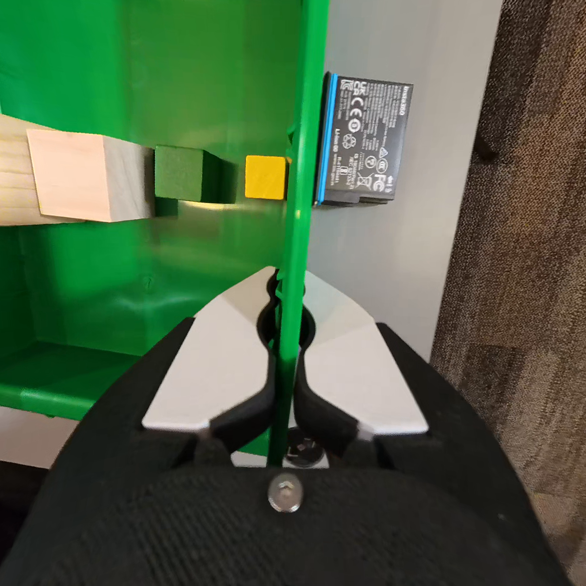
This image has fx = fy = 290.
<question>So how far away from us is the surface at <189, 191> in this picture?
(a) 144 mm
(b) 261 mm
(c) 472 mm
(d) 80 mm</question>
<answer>a</answer>
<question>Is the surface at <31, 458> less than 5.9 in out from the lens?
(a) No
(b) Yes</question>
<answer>a</answer>
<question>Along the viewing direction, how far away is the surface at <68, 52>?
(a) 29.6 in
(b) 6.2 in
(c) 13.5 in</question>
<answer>b</answer>
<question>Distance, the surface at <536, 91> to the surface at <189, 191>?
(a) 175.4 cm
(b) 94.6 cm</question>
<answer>b</answer>
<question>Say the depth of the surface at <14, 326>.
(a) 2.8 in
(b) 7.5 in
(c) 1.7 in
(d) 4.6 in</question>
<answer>b</answer>
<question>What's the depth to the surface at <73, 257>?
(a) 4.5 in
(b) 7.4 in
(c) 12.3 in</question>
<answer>b</answer>
